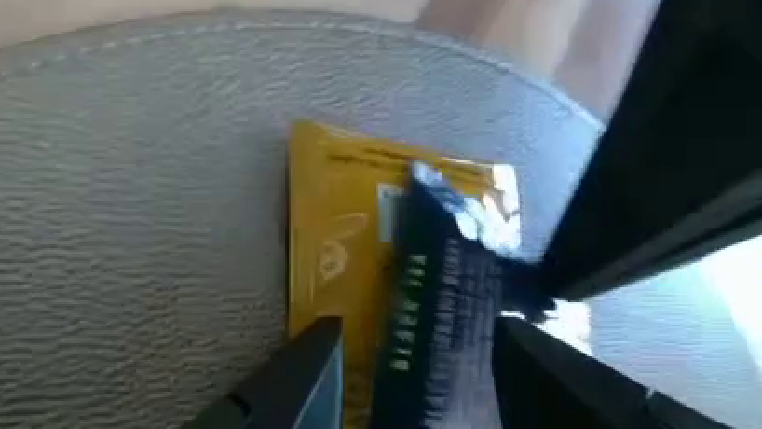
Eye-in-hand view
To point right at the yellow bag at (341, 226), I need to shift two centimetres to the left and two centimetres up.
